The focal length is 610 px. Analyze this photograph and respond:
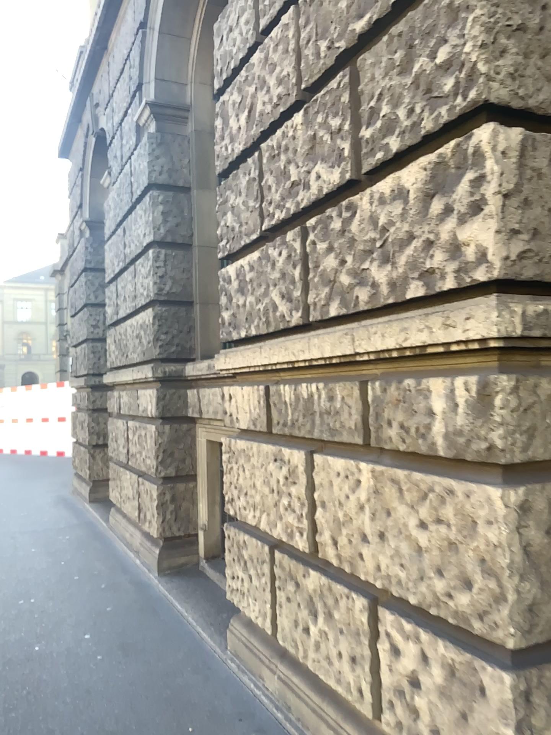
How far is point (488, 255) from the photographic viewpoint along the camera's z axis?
1.77 meters

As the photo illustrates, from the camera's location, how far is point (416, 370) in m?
2.08

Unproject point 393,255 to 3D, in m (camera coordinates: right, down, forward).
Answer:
(0.41, -0.36, 2.13)

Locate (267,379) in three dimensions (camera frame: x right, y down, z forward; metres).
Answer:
(-0.04, 0.10, 3.15)

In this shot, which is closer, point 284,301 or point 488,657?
point 488,657

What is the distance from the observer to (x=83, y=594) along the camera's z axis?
476 centimetres

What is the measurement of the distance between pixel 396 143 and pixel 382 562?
4.86 feet

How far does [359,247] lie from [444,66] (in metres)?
0.69

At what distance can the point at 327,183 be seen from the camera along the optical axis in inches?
101

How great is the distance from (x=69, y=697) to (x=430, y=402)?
259 cm

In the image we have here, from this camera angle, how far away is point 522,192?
1.74 meters

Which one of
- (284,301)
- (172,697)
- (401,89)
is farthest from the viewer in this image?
(172,697)

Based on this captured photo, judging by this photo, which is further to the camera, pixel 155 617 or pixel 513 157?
pixel 155 617

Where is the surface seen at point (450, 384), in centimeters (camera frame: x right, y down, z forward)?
(54, 8, 189)

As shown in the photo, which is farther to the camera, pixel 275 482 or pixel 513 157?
pixel 275 482

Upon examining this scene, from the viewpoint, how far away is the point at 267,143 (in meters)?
3.11

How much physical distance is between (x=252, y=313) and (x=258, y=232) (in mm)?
425

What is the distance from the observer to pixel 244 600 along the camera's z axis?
346 cm

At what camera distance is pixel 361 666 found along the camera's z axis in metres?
2.35

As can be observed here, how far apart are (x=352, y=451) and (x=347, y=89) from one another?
1423 mm

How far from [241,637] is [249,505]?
0.81m

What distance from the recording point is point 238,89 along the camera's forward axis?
344 cm

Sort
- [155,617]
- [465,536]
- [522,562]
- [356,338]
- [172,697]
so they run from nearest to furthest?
[522,562], [465,536], [356,338], [172,697], [155,617]
